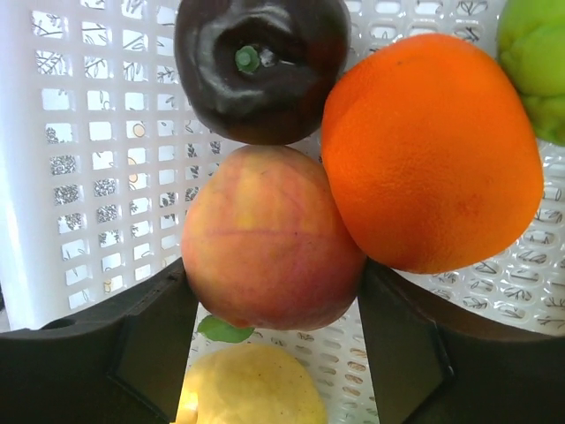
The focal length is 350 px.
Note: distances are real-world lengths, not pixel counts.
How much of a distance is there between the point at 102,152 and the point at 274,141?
62 millimetres

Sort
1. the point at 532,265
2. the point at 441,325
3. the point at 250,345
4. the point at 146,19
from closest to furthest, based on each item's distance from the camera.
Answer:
1. the point at 441,325
2. the point at 146,19
3. the point at 532,265
4. the point at 250,345

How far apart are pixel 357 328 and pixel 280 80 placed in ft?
0.45

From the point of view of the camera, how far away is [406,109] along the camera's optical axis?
3.46 inches

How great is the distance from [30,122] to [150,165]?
45 mm

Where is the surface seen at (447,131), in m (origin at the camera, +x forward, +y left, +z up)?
(0.083, -0.040, 0.020)

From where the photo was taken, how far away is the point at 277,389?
0.16 m

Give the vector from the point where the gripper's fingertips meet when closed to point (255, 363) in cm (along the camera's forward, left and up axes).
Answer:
(2.4, 1.2, -5.5)

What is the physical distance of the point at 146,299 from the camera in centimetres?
9.2

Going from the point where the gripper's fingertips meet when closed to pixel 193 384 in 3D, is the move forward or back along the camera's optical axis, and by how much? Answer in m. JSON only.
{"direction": "forward", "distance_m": 0.020}

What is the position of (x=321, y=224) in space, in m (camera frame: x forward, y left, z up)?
(0.109, -0.012, -0.003)

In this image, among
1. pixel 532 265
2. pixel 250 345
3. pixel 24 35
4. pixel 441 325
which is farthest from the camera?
pixel 250 345

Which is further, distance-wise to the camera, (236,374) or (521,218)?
(236,374)

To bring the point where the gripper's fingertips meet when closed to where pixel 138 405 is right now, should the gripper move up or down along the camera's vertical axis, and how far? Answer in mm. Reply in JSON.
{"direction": "down", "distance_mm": 26}

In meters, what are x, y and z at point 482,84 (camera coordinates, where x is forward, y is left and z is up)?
(0.084, -0.049, 0.032)

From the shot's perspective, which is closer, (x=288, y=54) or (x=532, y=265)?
(x=288, y=54)

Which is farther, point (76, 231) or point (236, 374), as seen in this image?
point (236, 374)

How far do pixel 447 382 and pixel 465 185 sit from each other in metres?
0.04

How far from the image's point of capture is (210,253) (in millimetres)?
110

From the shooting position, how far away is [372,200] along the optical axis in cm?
9.5

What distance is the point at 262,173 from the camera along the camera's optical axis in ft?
0.38

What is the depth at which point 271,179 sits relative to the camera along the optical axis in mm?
113

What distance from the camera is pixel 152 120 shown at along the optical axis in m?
0.14

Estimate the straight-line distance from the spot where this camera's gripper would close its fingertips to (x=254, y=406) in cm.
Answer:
6.5

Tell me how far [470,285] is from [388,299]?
0.08 metres

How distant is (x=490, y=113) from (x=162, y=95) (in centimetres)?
11.4

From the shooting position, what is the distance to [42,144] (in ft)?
0.35
